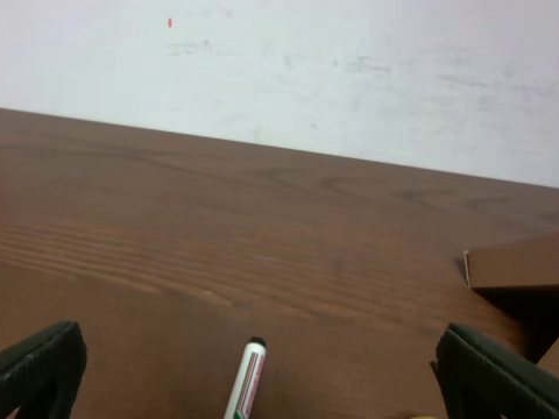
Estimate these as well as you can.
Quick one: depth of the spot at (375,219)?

47.6cm

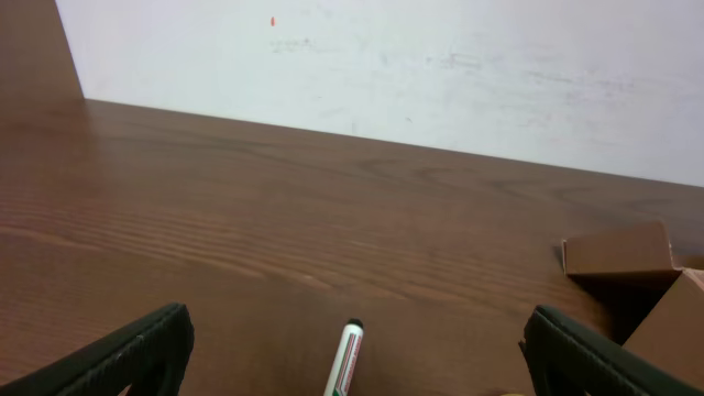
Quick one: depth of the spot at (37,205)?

38.2cm

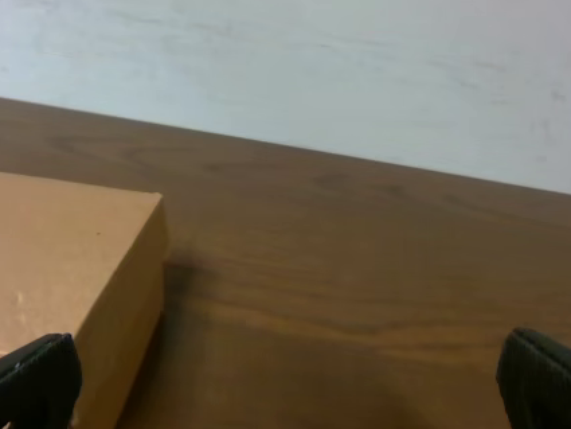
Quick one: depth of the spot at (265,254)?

40.1cm

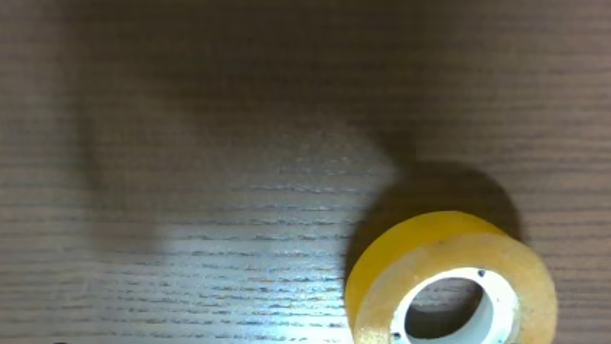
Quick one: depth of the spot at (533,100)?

13.4cm

